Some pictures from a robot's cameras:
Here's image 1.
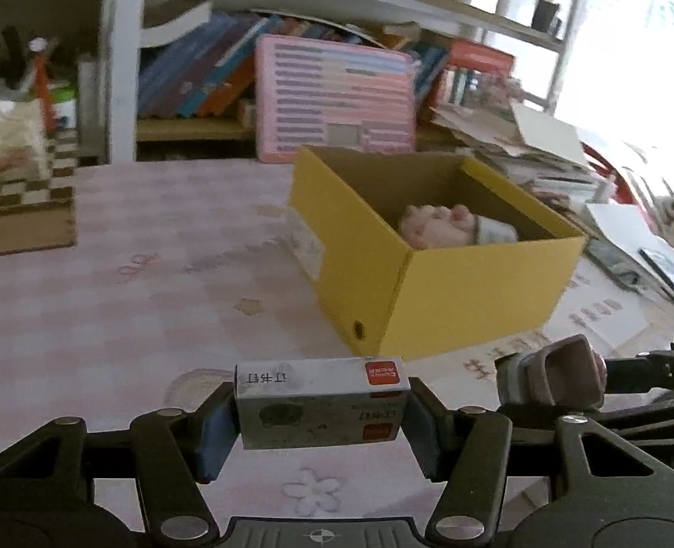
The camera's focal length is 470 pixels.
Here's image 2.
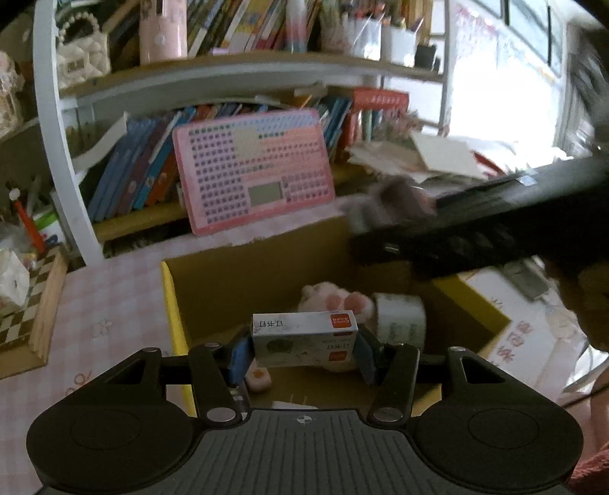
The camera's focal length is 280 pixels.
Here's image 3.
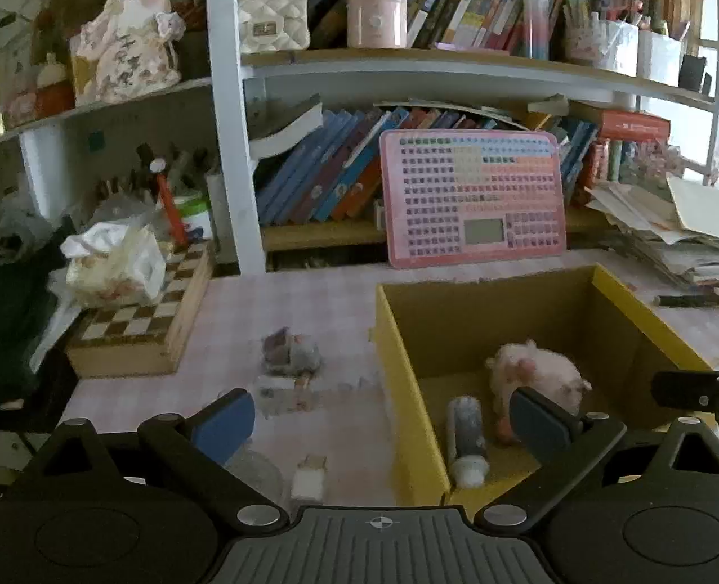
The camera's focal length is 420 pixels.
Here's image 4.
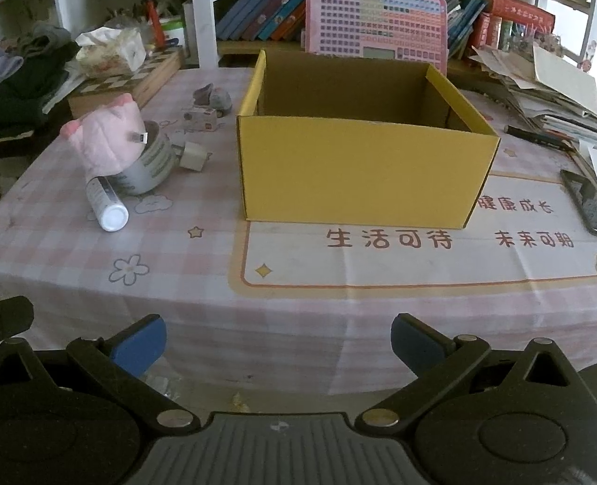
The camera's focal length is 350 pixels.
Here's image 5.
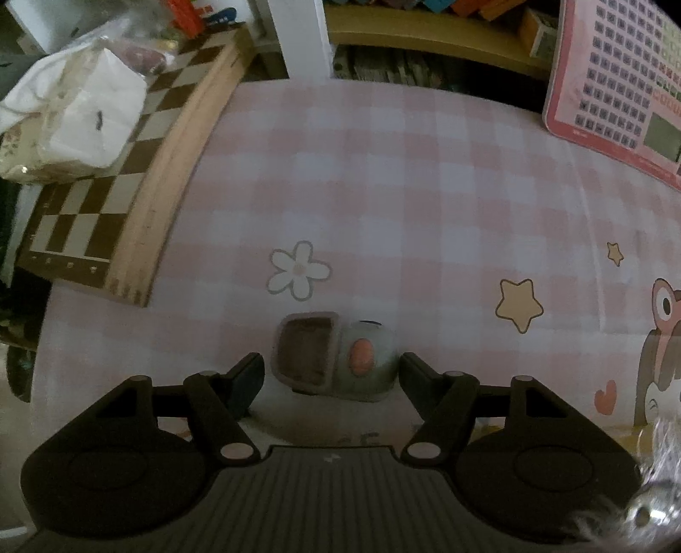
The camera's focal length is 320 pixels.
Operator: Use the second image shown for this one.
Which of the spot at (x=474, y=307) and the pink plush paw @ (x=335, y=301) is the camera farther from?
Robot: the pink plush paw @ (x=335, y=301)
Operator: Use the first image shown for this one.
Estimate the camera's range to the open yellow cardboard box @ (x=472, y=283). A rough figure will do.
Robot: 15 in
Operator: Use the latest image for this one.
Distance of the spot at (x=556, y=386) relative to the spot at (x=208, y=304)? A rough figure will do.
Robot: 9 in
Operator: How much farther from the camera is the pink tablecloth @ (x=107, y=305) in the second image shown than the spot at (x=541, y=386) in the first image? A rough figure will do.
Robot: 7 in
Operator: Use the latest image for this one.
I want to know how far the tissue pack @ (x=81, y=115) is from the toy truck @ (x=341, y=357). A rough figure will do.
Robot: 9 in
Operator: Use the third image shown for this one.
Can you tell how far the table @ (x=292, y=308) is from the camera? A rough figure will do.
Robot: 22 in
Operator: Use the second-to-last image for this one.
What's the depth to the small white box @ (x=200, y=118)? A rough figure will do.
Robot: 19 in
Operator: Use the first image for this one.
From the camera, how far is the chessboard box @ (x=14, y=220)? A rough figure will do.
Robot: 16 in
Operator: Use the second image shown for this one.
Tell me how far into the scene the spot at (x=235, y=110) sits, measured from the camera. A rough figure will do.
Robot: 20 in
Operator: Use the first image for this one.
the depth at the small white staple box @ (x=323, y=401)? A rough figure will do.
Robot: 5 in
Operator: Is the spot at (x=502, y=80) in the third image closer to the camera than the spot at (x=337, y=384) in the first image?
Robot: no
